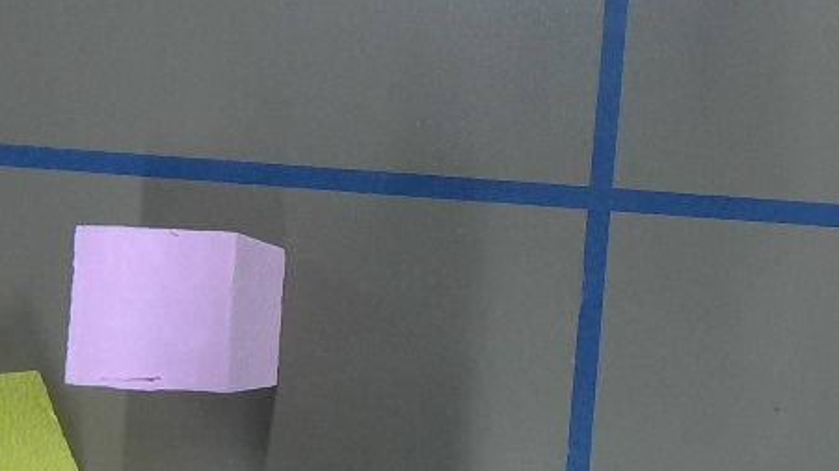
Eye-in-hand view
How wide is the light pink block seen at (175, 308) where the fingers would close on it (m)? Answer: Around 0.081 meters across.
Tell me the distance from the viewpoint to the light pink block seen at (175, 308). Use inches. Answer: Close to 12.6 inches.
